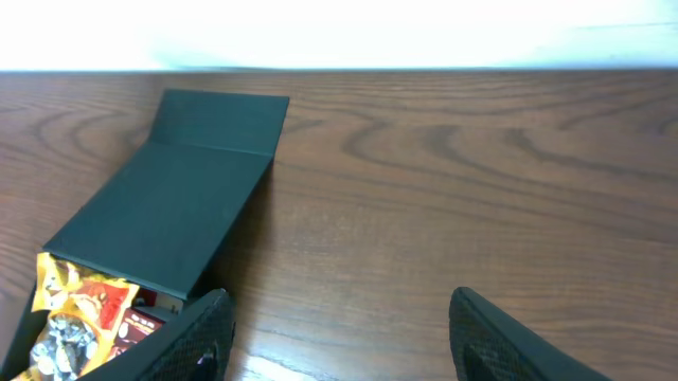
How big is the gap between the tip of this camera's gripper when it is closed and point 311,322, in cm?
27.5

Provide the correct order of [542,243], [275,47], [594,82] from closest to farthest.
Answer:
[542,243]
[594,82]
[275,47]

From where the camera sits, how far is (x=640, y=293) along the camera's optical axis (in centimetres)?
27.8

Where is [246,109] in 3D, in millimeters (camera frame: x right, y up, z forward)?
(-114, 101, 440)

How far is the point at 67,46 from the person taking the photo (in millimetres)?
520

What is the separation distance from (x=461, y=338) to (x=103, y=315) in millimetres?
386

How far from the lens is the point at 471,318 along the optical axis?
7.8 centimetres

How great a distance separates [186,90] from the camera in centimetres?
47.9

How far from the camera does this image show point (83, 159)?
50.6cm

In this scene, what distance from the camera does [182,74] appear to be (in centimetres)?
49.1

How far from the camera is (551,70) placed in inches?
13.50

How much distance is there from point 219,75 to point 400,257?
1.121ft

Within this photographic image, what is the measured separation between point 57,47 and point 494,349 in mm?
701

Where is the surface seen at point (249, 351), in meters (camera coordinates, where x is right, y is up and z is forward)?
(-0.091, -0.172, 0.360)

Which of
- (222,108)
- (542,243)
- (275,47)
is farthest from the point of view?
(222,108)

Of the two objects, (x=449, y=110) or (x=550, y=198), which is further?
(x=449, y=110)

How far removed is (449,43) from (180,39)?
335 millimetres

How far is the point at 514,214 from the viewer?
1.050ft

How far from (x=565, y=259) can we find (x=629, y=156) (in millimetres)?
111

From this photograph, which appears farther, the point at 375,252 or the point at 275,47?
the point at 275,47

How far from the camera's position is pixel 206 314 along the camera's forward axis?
0.262 ft

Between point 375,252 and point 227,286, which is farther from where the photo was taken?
point 227,286

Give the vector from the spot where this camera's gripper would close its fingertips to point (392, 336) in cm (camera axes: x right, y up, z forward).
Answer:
(5.4, -10.5, 22.9)

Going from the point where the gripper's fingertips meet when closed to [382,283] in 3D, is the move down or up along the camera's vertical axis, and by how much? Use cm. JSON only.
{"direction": "down", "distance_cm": 5.8}

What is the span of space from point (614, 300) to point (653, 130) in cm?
15.5

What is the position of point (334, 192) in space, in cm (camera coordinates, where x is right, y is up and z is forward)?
(-0.1, -0.4, 37.8)

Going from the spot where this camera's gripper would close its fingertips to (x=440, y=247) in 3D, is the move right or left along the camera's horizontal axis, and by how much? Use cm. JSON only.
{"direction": "right", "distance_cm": 10.1}
